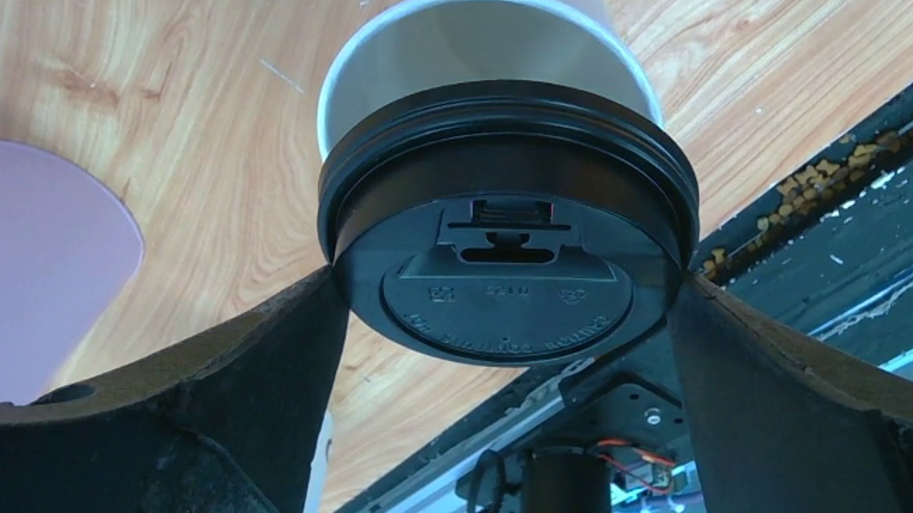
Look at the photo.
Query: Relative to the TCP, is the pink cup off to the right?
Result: No.
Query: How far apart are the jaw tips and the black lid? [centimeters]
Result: 4.7 cm.
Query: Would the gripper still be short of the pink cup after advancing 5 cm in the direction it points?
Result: Yes.
